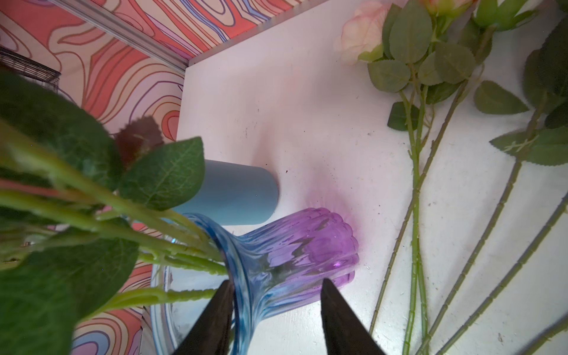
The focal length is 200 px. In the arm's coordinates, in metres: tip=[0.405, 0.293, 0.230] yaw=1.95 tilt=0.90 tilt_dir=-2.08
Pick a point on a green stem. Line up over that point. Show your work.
Green stem: pixel (500, 203)
Spot straight below the gripper: (371, 244)
Offset right in the image ≈ 0.119 m
Offset up in the image ≈ 0.044 m
Image right, in the arm's axes = (cos(yaw), sin(yaw)) = (cos(1.95), sin(1.95)) = (-0.370, 0.929)
Image up, in the arm's axes = (-sin(yaw), cos(yaw)) = (-0.929, -0.370)
Move = offset right × image right + offset up × image up = 0.119 × (-0.370, 0.929) + 0.044 × (-0.929, -0.370) = (-0.085, 0.094) m
New position = tip + move = (0.405, 0.293) + (-0.085, 0.094) = (0.320, 0.387) m
Length of the move = √((-0.085)² + 0.094²) = 0.127 m
Lined up before moving (within 0.02 m)? 0.127 ≥ 0.02, so no
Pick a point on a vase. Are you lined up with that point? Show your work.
Vase: pixel (235, 197)
Spot straight below the gripper: (371, 244)
Offset right in the image ≈ -0.146 m
Offset up in the image ≈ 0.058 m
Image right, in the arm's axes = (cos(yaw), sin(yaw)) = (cos(1.95), sin(1.95)) = (-0.370, 0.929)
Image up, in the arm's axes = (-sin(yaw), cos(yaw)) = (-0.929, -0.370)
Move = offset right × image right + offset up × image up = -0.146 × (-0.370, 0.929) + 0.058 × (-0.929, -0.370) = (0.000, -0.157) m
New position = tip + move = (0.405, 0.293) + (0.000, -0.157) = (0.405, 0.136) m
Length of the move = √(0.000² + (-0.157)²) = 0.157 m
Lined up (within 0.02 m)? 0.157 ≥ 0.02, so no
